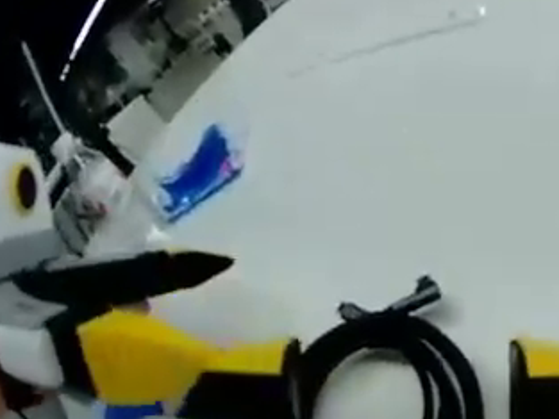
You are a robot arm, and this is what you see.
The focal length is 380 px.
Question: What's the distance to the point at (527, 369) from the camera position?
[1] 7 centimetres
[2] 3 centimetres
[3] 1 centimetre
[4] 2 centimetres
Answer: 1

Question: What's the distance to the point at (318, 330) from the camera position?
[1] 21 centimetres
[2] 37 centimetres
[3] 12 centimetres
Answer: 1

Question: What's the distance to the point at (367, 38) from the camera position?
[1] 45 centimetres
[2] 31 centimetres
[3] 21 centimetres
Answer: 1

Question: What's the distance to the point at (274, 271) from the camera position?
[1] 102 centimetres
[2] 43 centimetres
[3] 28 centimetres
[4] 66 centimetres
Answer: 3

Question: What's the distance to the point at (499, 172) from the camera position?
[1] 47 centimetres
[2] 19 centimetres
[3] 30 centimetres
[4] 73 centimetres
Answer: 2

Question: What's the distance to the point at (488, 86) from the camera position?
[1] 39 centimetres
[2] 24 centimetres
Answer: 2

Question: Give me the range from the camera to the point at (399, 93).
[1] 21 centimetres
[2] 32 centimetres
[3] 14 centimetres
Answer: 2

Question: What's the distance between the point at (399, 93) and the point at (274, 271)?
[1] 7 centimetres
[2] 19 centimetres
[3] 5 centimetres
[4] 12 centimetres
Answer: 2

